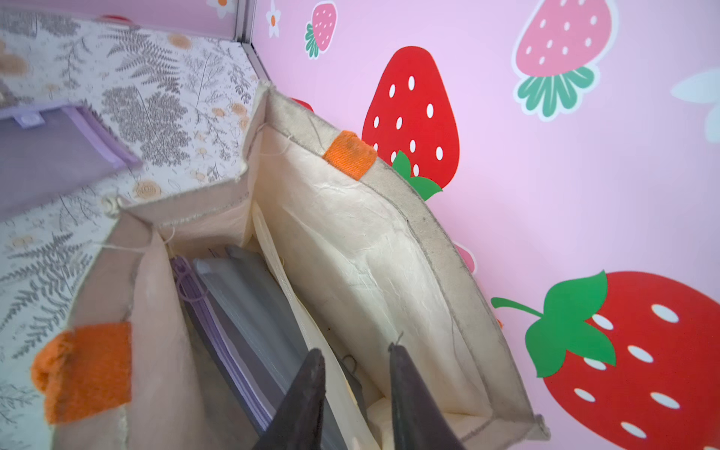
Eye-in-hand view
Prompt: Is the gripper lined up with the canvas bag at (370,242) to within 41 mm?
Response: nope

Prompt: Estimate depth: the canvas bag at (370,242). No need to be exact. Reply in plain English.
Response: That's 284 mm.

